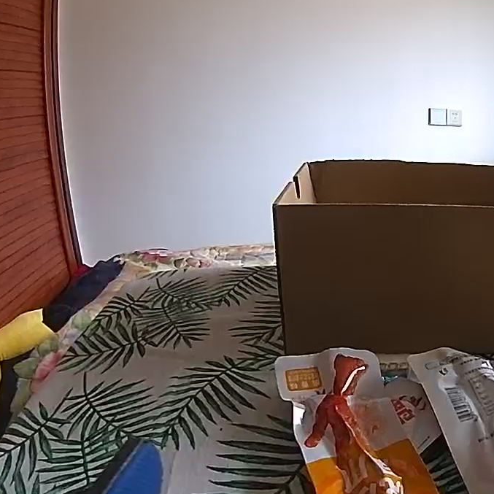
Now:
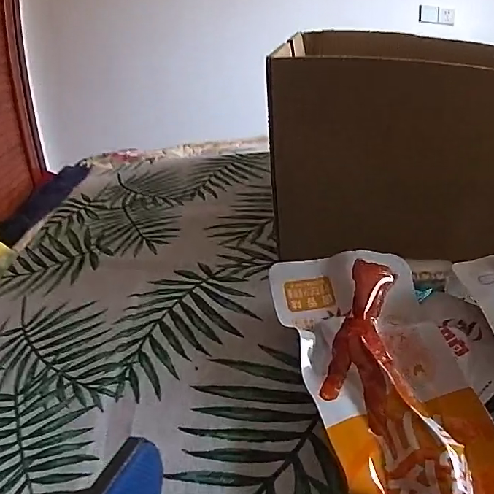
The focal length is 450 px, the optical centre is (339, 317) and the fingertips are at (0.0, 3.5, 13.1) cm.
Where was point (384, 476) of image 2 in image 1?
out of view
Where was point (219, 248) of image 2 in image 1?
[240, 345]
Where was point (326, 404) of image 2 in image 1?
[308, 450]
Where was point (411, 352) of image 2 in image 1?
[371, 417]
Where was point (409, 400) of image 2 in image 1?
[364, 447]
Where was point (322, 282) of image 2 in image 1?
[313, 370]
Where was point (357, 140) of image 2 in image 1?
[341, 267]
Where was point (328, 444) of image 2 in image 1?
[308, 476]
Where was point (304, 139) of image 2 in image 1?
[304, 268]
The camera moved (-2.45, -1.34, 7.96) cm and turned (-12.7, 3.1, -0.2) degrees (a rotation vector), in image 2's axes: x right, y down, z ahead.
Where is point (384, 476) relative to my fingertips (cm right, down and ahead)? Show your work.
Match in image 1: out of view, so can't triangulate
Depth ≈ 14.0 cm
Right of the camera ≈ 1.5 cm
Down from the camera ≈ 5.2 cm
Offset = (right, down, depth) - fingertips = (1.5, 5.2, 14.0) - (0.0, 3.5, 13.1) = (1.5, 1.7, 0.9) cm
Is that point where the fingertips would close? no
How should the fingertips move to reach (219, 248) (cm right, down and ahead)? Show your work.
Match in image 1: (240, 345)
Lens distortion: small
With the camera's turn undone = (240, 345) rotated by (12.7, -3.1, 0.2) degrees = (213, 244)
Disparity in x = 213 - 219 = -6 px, too small to triangulate
Depth ≈ 27.9 cm
Right of the camera ≈ -7.7 cm
Down from the camera ≈ -4.4 cm
Offset = (right, down, depth) - fingertips = (-7.7, -4.4, 27.9) - (0.0, 3.5, 13.1) = (-7.7, -7.9, 14.8) cm
Is that point where the fingertips would close? no
